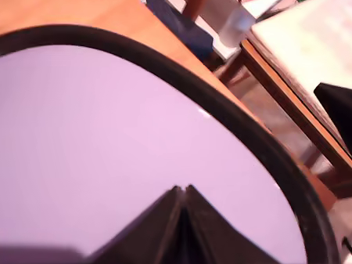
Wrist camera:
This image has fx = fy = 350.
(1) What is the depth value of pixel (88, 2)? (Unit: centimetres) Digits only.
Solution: 42.6
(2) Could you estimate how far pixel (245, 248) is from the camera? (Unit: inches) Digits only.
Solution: 3.4
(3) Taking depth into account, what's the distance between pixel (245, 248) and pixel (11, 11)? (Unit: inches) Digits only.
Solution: 15.9
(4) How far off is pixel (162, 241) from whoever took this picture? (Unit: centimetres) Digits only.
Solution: 9.2
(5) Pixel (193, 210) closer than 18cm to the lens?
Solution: Yes
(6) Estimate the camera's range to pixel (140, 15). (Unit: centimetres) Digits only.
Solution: 44.1
